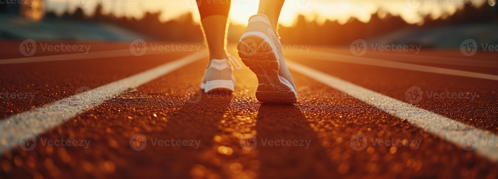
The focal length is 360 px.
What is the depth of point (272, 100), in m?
0.92
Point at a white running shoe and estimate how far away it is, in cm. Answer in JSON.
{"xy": [267, 61], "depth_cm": 85.7}
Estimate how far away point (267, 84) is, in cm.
90.0
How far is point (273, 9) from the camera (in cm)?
95.7
